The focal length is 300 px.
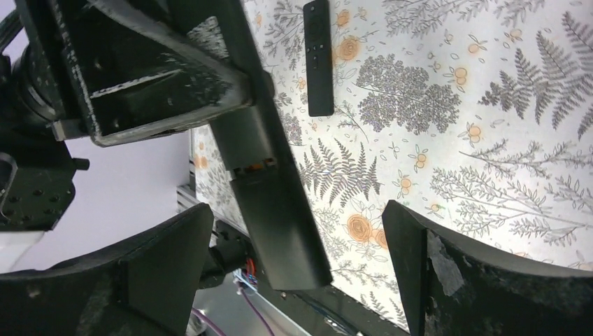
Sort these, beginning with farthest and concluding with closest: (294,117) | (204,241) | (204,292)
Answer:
(204,292)
(294,117)
(204,241)

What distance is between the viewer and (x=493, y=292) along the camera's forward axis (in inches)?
2.58

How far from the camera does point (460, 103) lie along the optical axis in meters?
0.306

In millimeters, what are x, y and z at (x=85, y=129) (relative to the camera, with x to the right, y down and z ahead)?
(-108, -21, 151)

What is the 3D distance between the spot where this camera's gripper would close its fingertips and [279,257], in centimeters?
2.6

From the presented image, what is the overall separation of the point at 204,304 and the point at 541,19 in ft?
2.937

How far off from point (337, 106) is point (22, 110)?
12.66 inches

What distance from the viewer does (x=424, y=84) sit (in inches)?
12.91

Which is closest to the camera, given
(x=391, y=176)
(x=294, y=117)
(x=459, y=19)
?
(x=459, y=19)

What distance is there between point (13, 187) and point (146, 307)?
0.206m

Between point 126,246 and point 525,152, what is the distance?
32.2 centimetres

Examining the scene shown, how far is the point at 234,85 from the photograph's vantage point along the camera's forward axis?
0.126 meters

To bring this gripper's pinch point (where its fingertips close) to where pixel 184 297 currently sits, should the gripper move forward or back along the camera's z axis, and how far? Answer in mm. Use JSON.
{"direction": "back", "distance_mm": 34}

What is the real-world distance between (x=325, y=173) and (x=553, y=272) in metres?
0.385

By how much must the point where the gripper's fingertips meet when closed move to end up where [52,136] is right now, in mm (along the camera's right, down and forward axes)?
(-186, -45, 77)

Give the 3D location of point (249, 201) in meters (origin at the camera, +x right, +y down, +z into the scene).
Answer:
(-0.024, 0.015, 0.150)

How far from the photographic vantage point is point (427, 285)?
0.099 meters

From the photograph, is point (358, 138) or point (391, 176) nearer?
point (391, 176)

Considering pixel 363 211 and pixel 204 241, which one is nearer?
pixel 204 241

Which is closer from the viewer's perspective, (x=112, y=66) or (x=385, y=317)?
(x=112, y=66)

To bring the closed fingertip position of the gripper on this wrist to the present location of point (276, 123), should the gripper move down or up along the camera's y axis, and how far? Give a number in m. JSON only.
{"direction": "up", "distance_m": 0.040}

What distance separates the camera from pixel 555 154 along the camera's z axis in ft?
0.856

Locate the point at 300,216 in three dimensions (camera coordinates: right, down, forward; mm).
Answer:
(0, 21, 142)

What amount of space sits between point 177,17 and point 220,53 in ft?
0.098

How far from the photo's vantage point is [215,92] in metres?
0.131

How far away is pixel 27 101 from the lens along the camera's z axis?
0.193 m

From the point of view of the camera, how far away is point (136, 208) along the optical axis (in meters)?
0.761
